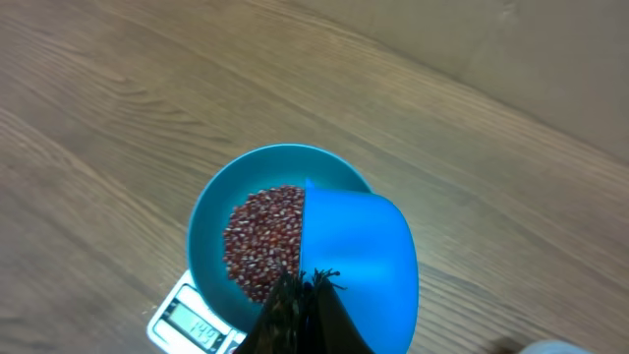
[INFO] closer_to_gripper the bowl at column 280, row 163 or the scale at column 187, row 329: bowl
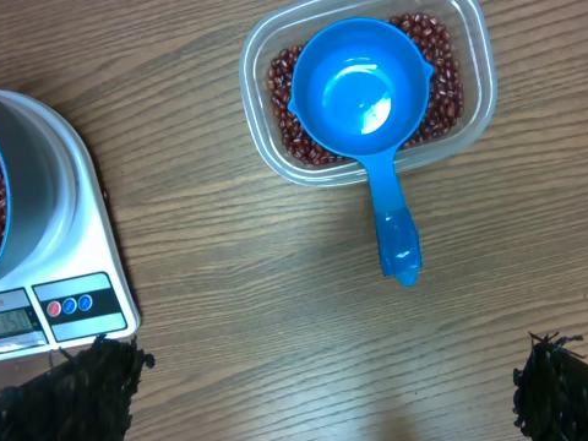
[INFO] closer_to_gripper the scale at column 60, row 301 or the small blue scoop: small blue scoop
